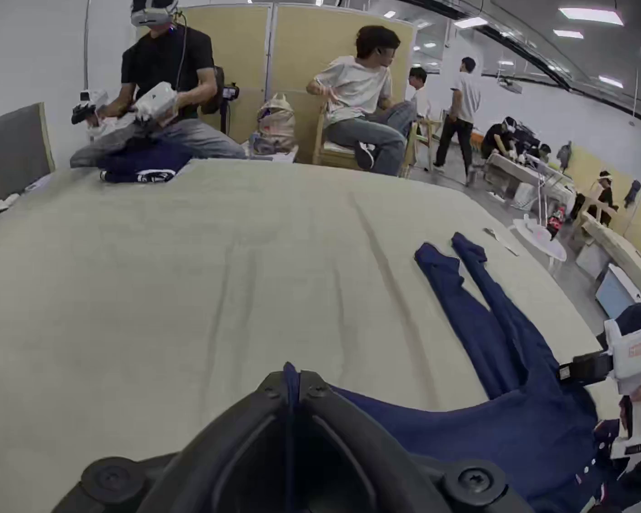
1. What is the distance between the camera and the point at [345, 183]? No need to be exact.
Maybe 82 cm.
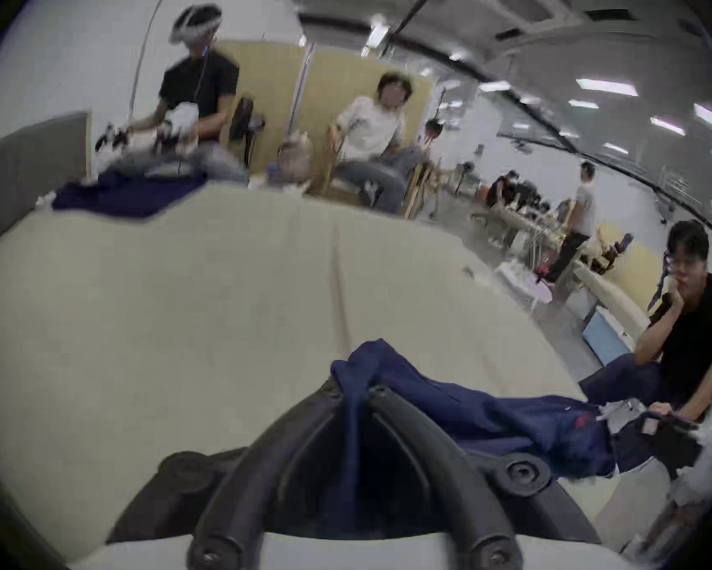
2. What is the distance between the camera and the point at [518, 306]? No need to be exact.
Maybe 65 cm.
